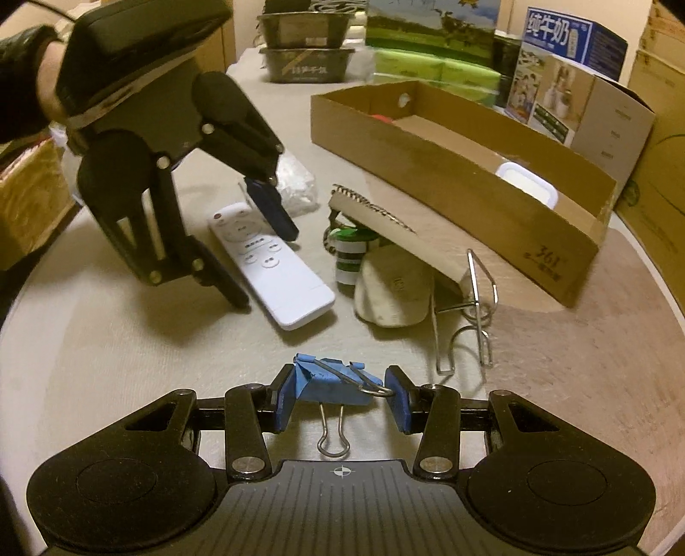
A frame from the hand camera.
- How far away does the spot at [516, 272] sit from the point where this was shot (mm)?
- Around 241 millimetres.
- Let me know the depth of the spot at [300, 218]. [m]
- Around 0.267 metres.
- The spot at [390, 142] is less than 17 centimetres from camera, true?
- No.
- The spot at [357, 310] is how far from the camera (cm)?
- Around 20.1 centimetres.
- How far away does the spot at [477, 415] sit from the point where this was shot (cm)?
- Around 8.4 centimetres.
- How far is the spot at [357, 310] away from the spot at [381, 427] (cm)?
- Around 7.4 centimetres.
